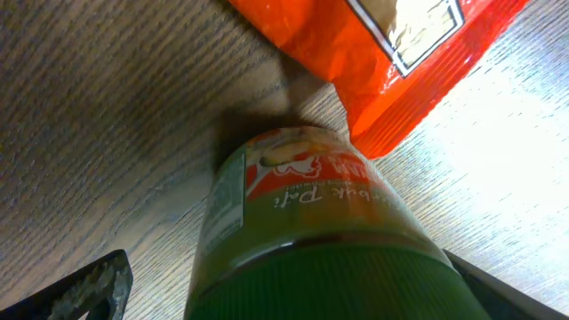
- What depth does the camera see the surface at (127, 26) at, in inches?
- roughly 3 inches
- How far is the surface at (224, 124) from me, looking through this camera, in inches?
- roughly 4 inches
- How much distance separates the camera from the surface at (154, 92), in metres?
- roughly 0.10 metres
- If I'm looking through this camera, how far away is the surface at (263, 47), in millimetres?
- roughly 94 millimetres
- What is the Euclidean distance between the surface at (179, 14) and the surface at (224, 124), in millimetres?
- roughly 37 millimetres
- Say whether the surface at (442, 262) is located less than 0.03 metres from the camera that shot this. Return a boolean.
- false
